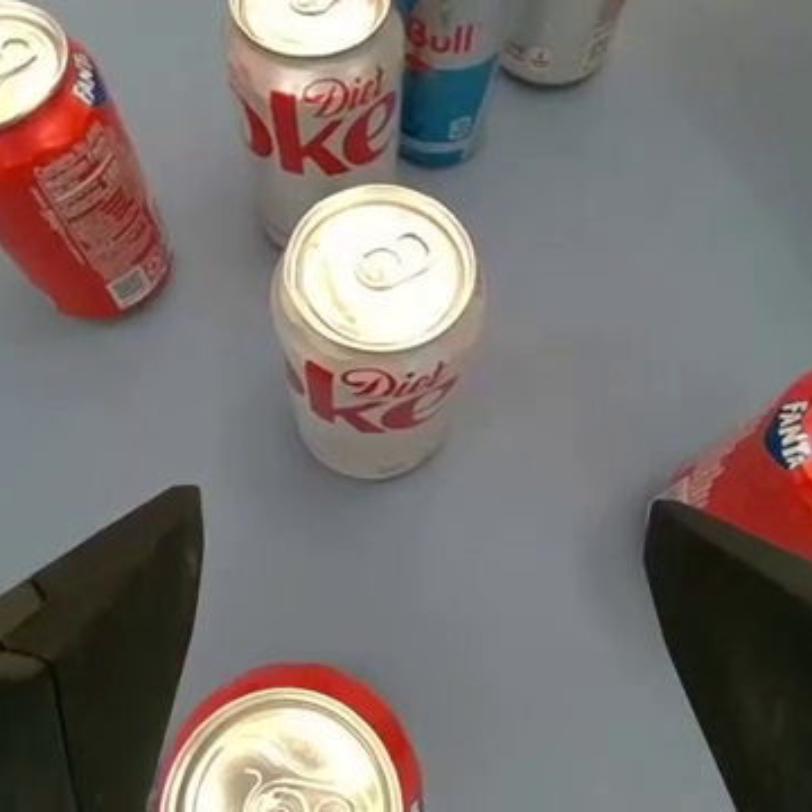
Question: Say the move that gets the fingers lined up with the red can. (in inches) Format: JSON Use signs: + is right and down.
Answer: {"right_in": -1, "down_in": 3}

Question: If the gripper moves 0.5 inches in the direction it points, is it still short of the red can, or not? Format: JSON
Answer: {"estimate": true}

